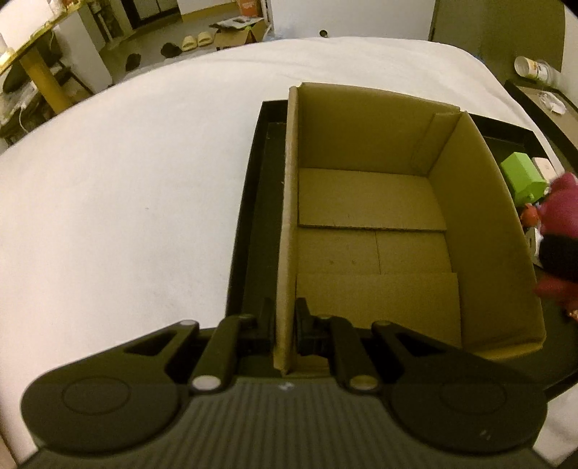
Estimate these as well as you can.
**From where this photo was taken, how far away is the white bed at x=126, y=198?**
0.275 m

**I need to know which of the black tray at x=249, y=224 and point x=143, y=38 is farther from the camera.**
point x=143, y=38

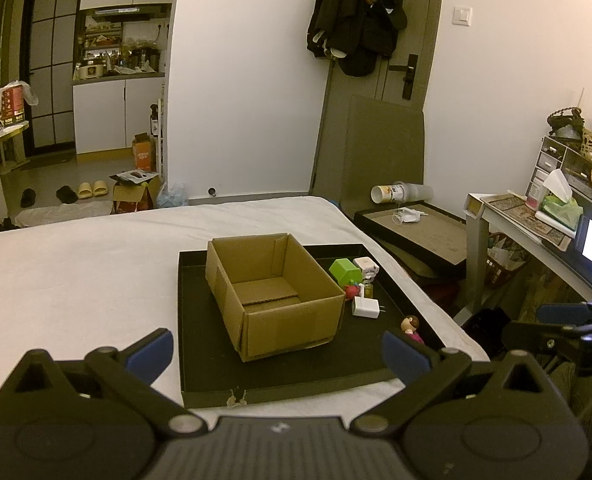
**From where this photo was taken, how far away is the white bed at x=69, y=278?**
0.494 m

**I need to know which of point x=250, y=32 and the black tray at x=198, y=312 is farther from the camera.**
point x=250, y=32

